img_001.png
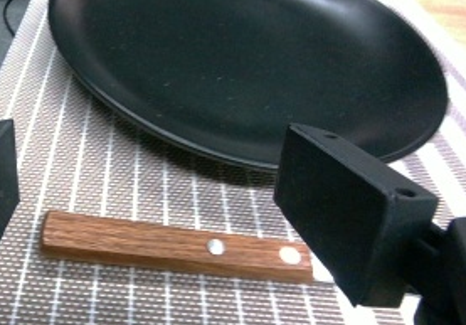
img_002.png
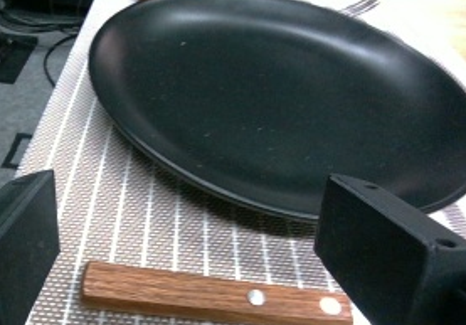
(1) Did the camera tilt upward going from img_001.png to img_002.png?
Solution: Yes
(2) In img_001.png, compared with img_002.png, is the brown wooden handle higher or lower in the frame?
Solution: Higher
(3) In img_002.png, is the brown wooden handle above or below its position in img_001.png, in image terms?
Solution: Below
